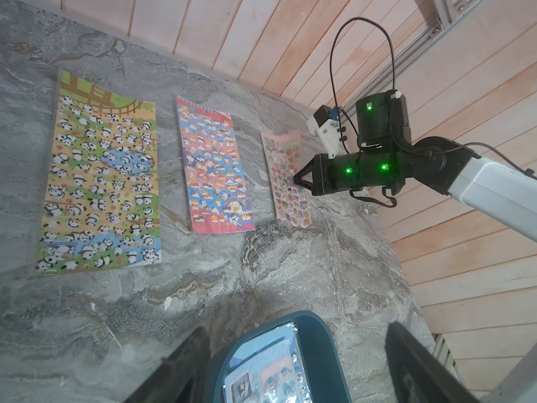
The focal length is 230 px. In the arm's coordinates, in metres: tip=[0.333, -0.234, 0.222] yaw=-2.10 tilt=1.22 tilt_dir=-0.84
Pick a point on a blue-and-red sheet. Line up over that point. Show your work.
Blue-and-red sheet: at (213, 167)
Where the gripper would land: (163, 363)
Offset right in the image ≈ -0.009 m (measured parallel to the ground, though from here the point appears right of the landing spot)
Offset up in the image ≈ 0.241 m
Image right, in the arm's axes = (cos(yaw), sin(yaw)) = (cos(-2.10), sin(-2.10)) = (-0.505, -0.863)
Image up, in the arm's axes = (-sin(yaw), cos(yaw)) = (0.863, -0.505)
Move = offset right × image right + offset up × image up = -0.009 × (-0.505, -0.863) + 0.241 × (0.863, -0.505) = (0.213, -0.114) m
Target = tip + move = (0.333, -0.234) + (0.213, -0.114) = (0.546, -0.348) m
Distance to move = √(0.213² + (-0.114)²) = 0.242 m
Lined up before moving (within 0.02 m)? 0.242 ≥ 0.02, so no
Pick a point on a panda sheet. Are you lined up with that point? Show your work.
Panda sheet: at (100, 174)
Where the gripper would land: (163, 363)
Offset right in the image ≈ -0.121 m
Offset up in the image ≈ 0.161 m
Image right, in the arm's axes = (cos(yaw), sin(yaw)) = (cos(-2.10), sin(-2.10)) = (-0.505, -0.863)
Image up, in the arm's axes = (-sin(yaw), cos(yaw)) = (0.863, -0.505)
Move = offset right × image right + offset up × image up = -0.121 × (-0.505, -0.863) + 0.161 × (0.863, -0.505) = (0.200, 0.023) m
Target = tip + move = (0.333, -0.234) + (0.200, 0.023) = (0.533, -0.211) m
Distance to move = √(0.200² + 0.023²) = 0.201 m
Lined up (within 0.02 m)? 0.201 ≥ 0.02, so no
